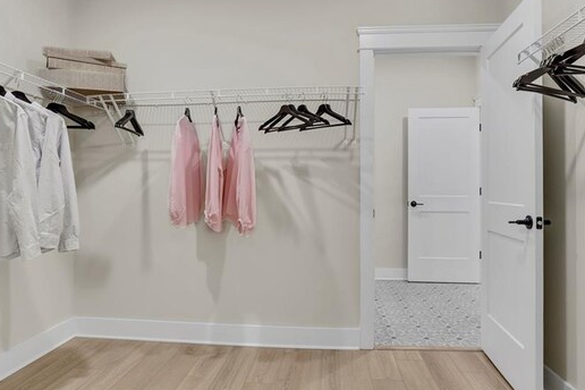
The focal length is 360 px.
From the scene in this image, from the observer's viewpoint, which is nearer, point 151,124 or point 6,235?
point 6,235

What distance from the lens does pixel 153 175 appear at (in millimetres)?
2674

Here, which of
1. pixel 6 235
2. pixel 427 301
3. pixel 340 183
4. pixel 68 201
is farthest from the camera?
pixel 427 301

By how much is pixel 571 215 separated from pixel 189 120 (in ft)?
7.54

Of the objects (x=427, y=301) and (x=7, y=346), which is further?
(x=427, y=301)

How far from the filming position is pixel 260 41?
2.60 metres

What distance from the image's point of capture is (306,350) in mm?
2478

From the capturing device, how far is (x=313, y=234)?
2.56 m

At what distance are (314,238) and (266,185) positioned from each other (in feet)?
1.68

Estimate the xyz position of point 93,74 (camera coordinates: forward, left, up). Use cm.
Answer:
(240, 133, 81)

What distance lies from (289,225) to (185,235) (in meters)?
0.77

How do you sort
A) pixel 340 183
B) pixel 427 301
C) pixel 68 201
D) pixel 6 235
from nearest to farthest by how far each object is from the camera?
pixel 6 235 < pixel 68 201 < pixel 340 183 < pixel 427 301

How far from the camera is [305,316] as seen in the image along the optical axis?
2.55 m

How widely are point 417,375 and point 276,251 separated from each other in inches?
46.4

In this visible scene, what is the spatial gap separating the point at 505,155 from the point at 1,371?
10.4 feet

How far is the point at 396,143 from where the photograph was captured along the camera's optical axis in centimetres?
446

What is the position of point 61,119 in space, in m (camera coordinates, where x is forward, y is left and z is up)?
(2.05, 1.31, 0.43)

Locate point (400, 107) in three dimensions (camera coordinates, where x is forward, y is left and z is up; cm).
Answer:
(446, -135, 110)

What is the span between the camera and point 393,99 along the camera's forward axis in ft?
14.6

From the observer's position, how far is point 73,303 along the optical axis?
2740 mm

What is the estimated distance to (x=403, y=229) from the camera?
4.45 meters

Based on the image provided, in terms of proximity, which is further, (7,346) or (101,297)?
(101,297)

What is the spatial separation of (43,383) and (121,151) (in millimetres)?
1541
